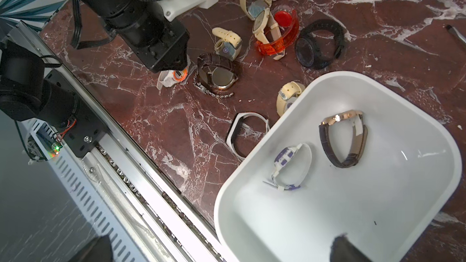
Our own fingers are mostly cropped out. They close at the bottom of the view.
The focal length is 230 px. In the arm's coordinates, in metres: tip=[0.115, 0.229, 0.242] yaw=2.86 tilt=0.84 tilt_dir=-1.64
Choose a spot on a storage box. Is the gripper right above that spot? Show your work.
Storage box: pixel (301, 252)
Going straight down, the gripper lands at: (256, 221)
Gap right in the picture ≈ 0.054 m
Gap up in the picture ≈ -0.033 m
Picture right, in the arm's axes = (cos(yaw), sin(yaw)) = (cos(2.86), sin(2.86)) = (-0.961, 0.278)
Picture up, in the arm's axes = (-sin(yaw), cos(yaw)) = (-0.278, -0.961)
Move = gap right · picture right + gap up · picture up = 0.054 · (-0.961, 0.278) + (-0.033) · (-0.278, -0.961) = (-0.043, 0.047) m
Target = tip + move = (0.115, 0.229) + (-0.043, 0.047) = (0.072, 0.276) m
Distance to move = √((-0.043)² + 0.047²) = 0.064 m
Lined up (within 0.02 m)? 0.064 ≥ 0.02, so no
